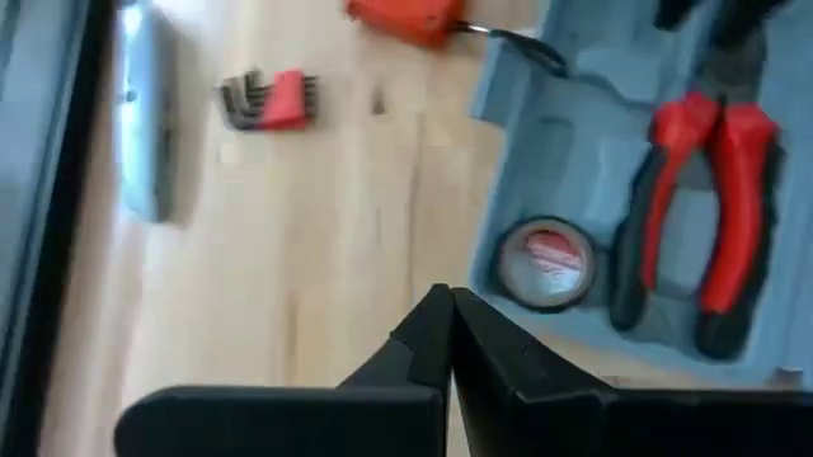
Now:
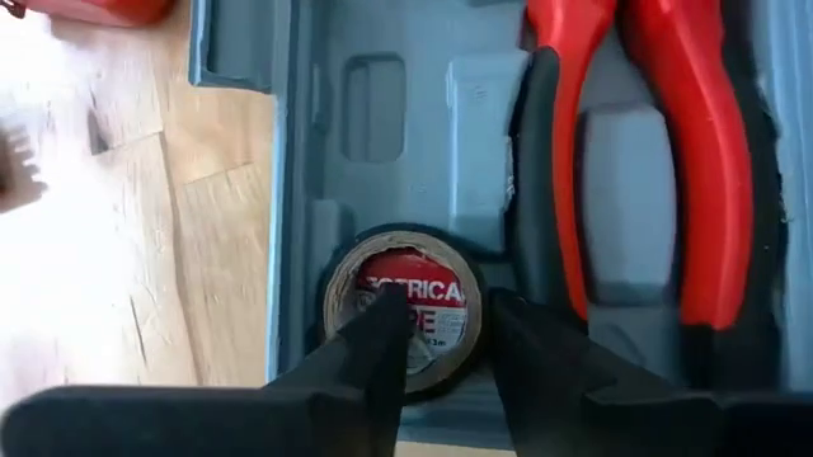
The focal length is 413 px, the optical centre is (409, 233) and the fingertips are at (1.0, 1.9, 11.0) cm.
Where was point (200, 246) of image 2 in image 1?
[429, 187]
